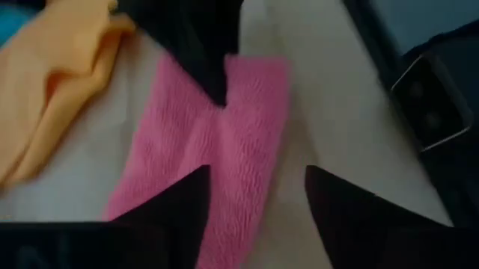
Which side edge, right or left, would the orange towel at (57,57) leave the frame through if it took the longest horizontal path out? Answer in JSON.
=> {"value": "right"}
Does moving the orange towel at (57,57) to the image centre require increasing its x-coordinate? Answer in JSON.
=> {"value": "yes"}
